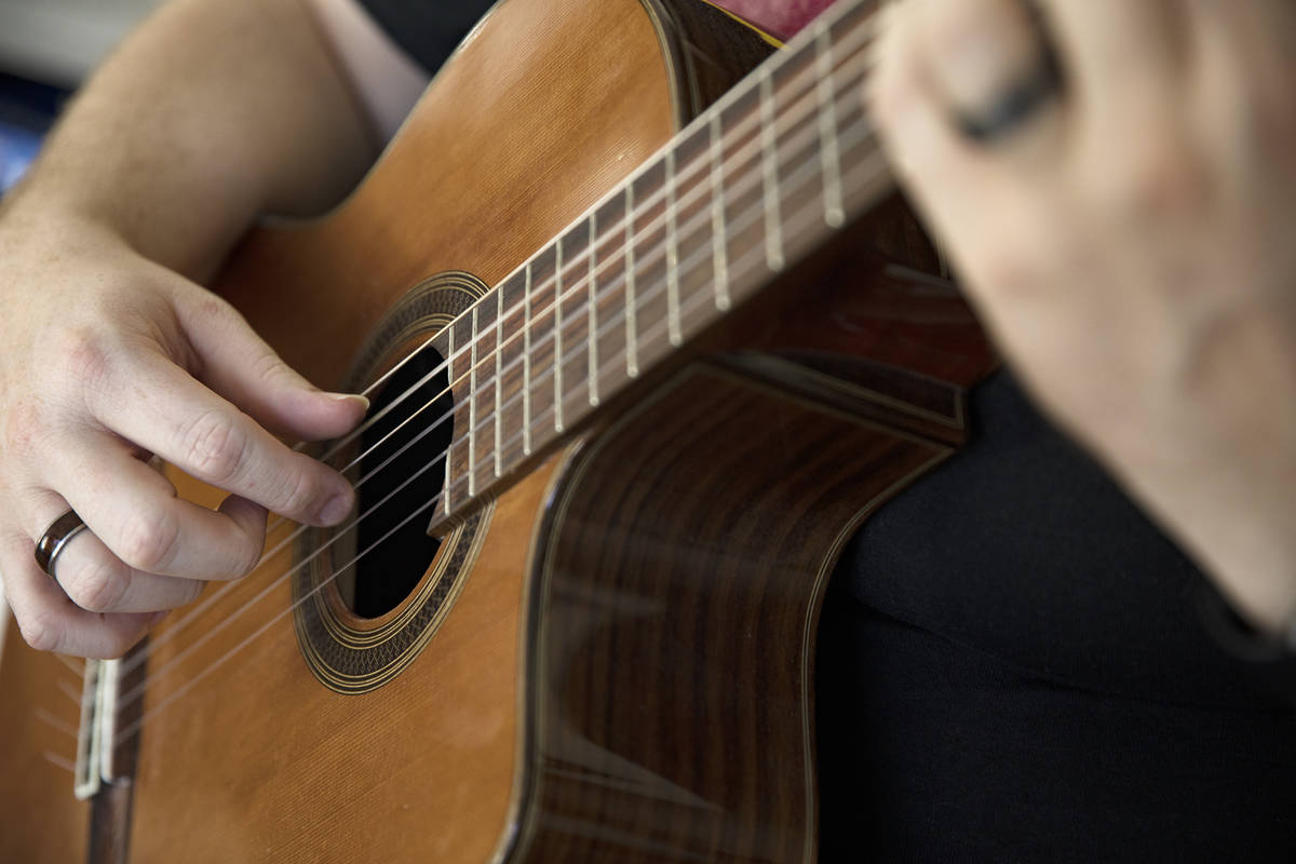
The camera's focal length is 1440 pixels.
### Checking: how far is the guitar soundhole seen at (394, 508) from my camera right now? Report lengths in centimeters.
Maybe 43.0 cm.

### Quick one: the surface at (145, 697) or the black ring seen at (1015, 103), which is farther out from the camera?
The surface at (145, 697).

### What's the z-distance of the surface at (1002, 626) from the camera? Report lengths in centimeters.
Somewhere near 37.2 cm.

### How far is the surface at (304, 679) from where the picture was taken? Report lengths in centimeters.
That's 43.1 cm.

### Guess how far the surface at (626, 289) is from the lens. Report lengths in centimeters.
Around 33.5 cm.

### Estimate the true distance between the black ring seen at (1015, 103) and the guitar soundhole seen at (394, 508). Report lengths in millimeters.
Somewhere around 240 mm.

